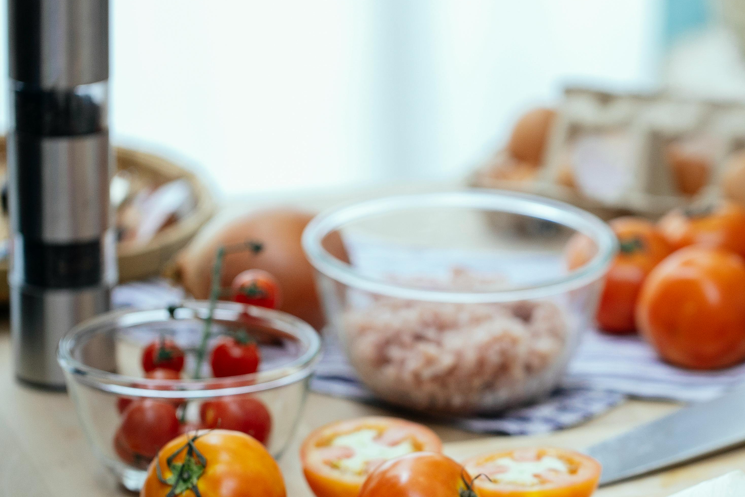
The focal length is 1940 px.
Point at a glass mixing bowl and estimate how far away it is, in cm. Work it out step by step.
Position in the image: (460, 295)
Opposite edges: (320, 292), (599, 295)
Size in pixels = √((599 - 320)² + (295 - 292)²) = 279 px
True size ≈ 16.0 cm
Distance from the camera = focal length × true size / size in pixels = 1940 × 16.0 / 279 = 111.3 cm
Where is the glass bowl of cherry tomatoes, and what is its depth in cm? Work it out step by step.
Position in the image: (186, 377)
Opposite edges: (70, 395), (319, 356)
Size in pixels = √((319 - 70)² + (395 - 356)²) = 252 px
True size ≈ 13.2 cm
Distance from the camera = focal length × true size / size in pixels = 1940 × 13.2 / 252 = 101.6 cm
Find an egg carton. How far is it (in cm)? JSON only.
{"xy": [629, 151], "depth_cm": 136.8}
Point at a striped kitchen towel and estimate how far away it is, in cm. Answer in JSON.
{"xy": [572, 397], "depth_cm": 114.0}
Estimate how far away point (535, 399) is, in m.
1.13
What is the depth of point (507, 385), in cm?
109.7
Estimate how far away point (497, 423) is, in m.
1.10
